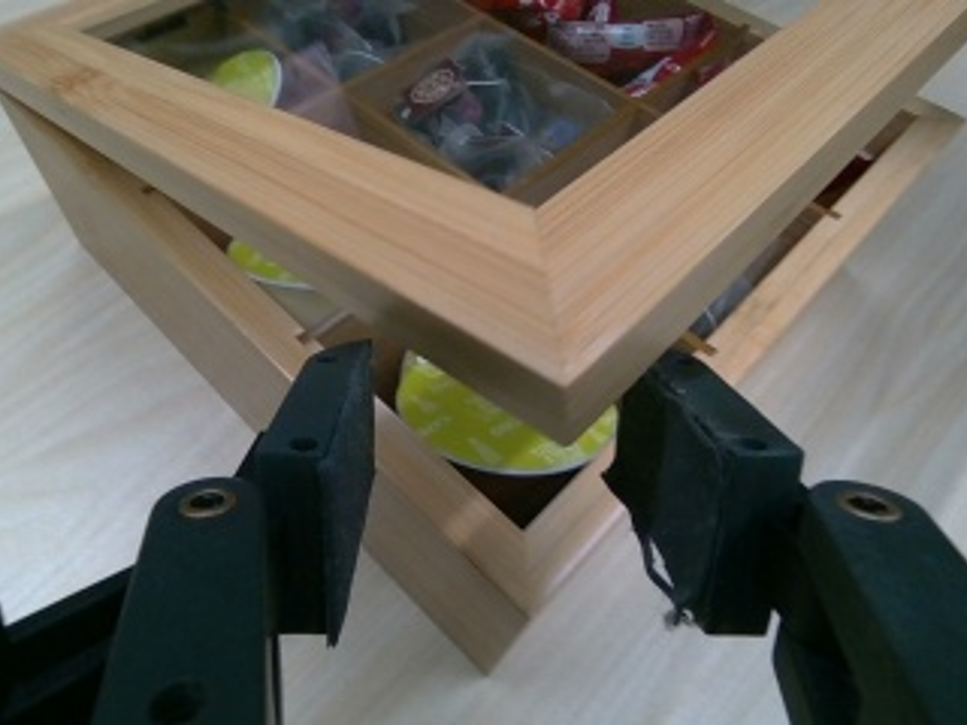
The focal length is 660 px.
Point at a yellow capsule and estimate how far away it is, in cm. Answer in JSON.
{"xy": [485, 424], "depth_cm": 15.0}
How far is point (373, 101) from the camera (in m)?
0.218
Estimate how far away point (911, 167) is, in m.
0.205
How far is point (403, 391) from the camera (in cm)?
16.1
